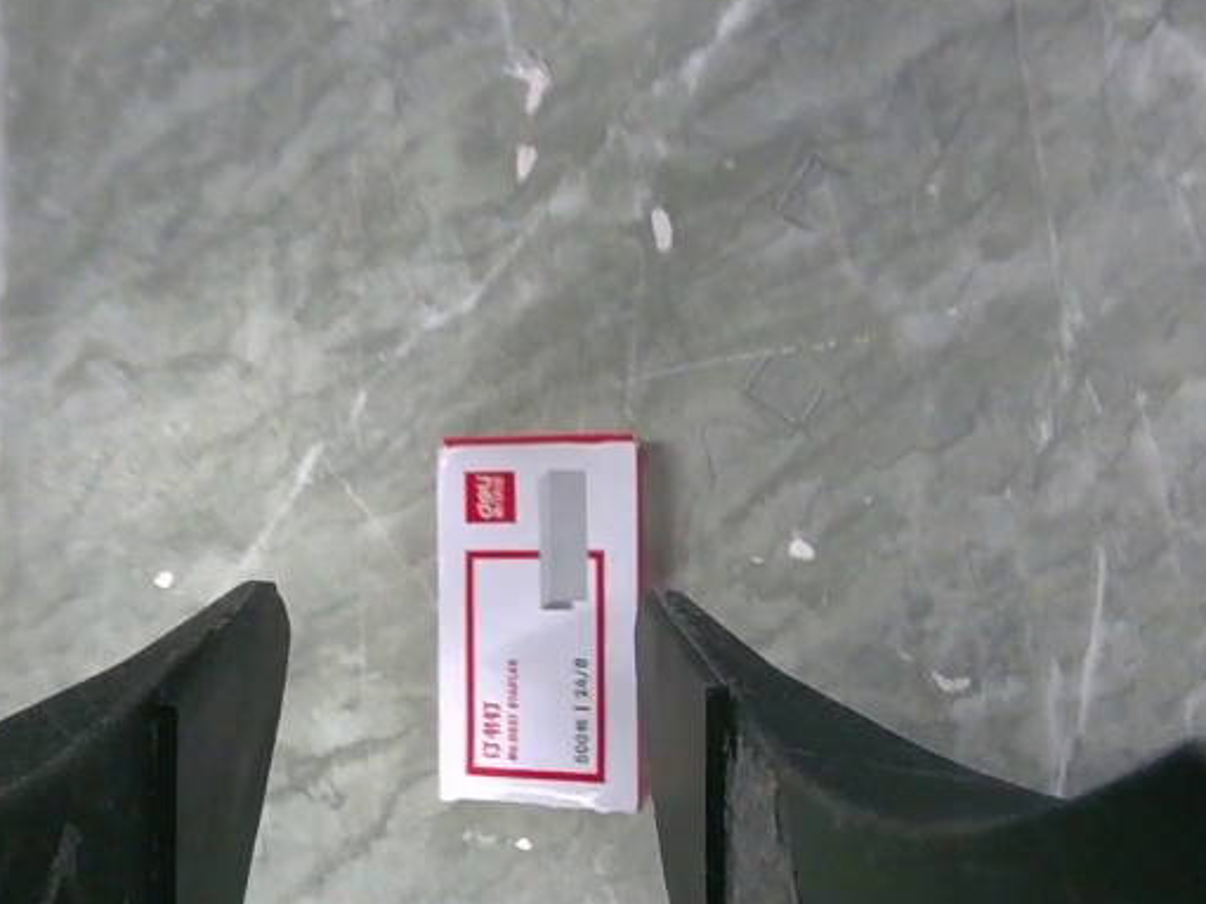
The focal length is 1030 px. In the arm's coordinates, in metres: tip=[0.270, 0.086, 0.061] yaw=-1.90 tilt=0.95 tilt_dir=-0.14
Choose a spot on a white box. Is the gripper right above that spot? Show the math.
White box: pixel (541, 492)
Where the gripper would land: (532, 601)
Error right in the image: about 0.001 m
Error up in the image: about 0.021 m
Image right, in the arm's axes = (cos(yaw), sin(yaw)) = (cos(-1.90), sin(-1.90)) = (-0.323, -0.946)
Image up, in the arm's axes = (-sin(yaw), cos(yaw)) = (0.946, -0.323)
Move = error right * image right + error up * image up = 0.001 * (-0.323, -0.946) + 0.021 * (0.946, -0.323) = (0.020, -0.008) m
Goal = tip + move = (0.270, 0.086) + (0.020, -0.008) = (0.290, 0.078) m
Length of the move = sqrt(0.020^2 + (-0.008)^2) = 0.022 m
Lined up (within 0.02 m)? 0.022 >= 0.02, so no
